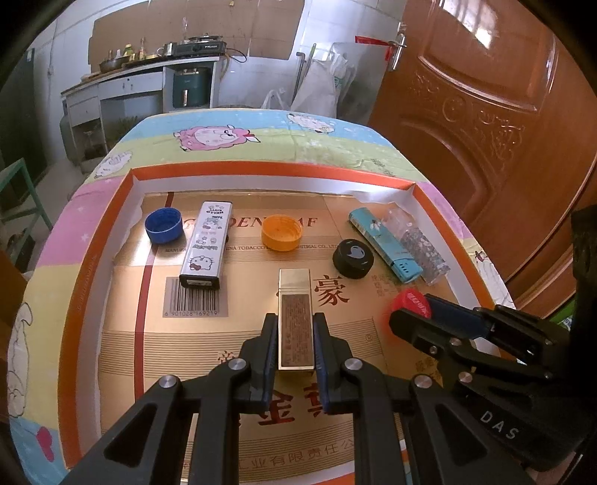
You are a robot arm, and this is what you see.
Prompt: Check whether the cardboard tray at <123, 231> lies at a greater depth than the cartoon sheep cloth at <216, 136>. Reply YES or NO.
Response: NO.

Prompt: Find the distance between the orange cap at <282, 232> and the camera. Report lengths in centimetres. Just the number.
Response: 16.5

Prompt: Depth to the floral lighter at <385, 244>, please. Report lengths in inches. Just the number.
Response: 7.1

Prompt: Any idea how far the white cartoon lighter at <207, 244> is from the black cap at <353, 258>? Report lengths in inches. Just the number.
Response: 3.9

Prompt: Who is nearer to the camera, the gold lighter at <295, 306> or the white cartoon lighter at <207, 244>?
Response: gold lighter

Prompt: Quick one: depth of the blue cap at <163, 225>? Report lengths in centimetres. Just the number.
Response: 15.5

